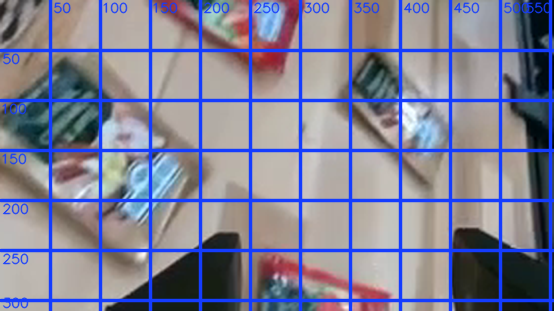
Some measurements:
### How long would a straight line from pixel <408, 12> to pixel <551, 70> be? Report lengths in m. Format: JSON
{"estimate_m": 0.419}

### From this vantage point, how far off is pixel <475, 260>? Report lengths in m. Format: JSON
{"estimate_m": 0.093}

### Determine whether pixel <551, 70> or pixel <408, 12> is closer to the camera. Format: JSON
{"estimate": "pixel <408, 12>"}

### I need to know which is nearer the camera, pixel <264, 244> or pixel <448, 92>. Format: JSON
{"estimate": "pixel <264, 244>"}

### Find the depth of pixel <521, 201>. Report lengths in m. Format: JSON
{"estimate_m": 0.438}

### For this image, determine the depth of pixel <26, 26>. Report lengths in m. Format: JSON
{"estimate_m": 0.259}

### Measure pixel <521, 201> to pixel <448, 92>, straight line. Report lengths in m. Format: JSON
{"estimate_m": 0.091}

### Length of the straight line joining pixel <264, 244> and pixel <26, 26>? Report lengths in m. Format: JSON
{"estimate_m": 0.135}

